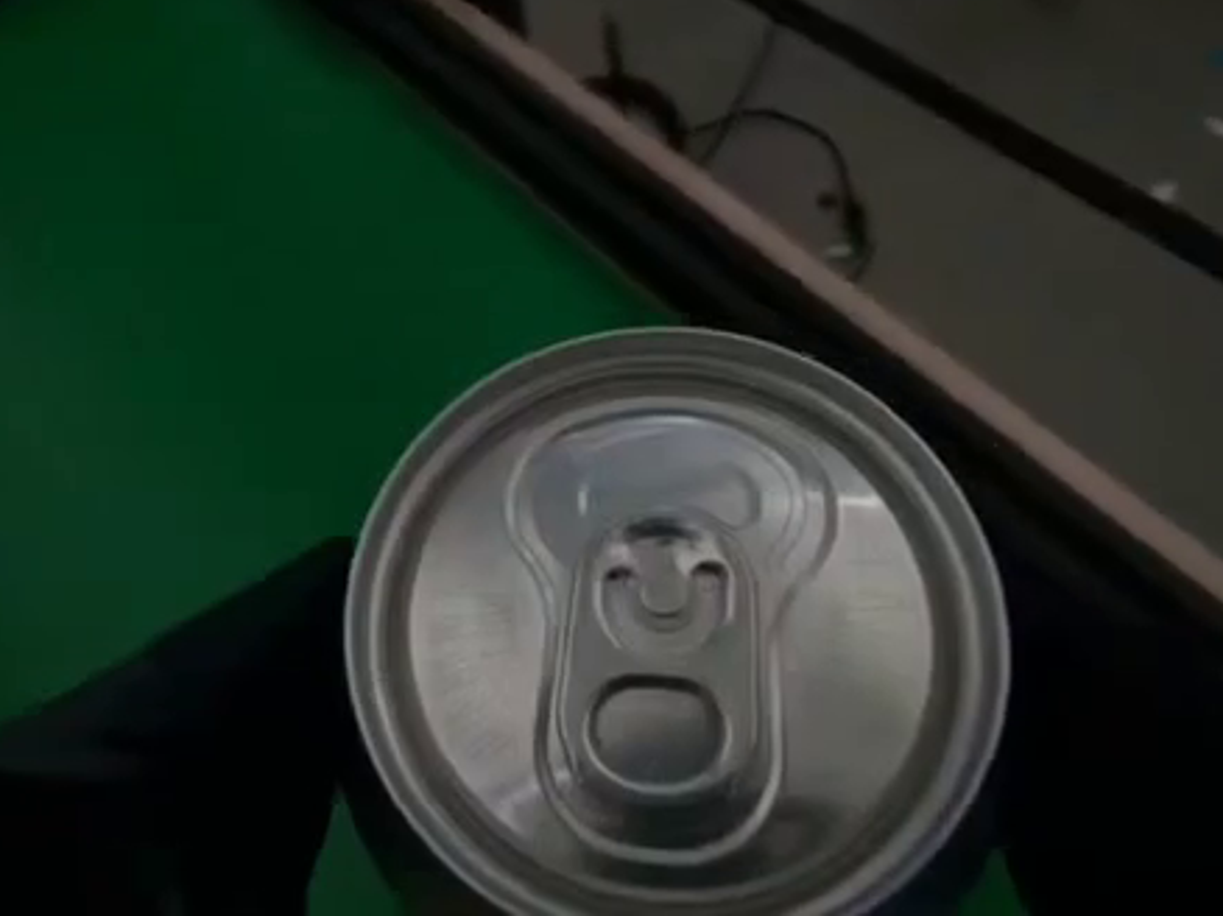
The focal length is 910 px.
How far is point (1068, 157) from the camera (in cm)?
136.9
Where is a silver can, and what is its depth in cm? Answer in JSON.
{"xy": [679, 663], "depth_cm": 7.6}
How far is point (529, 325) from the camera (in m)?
0.250
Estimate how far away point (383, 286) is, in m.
0.264
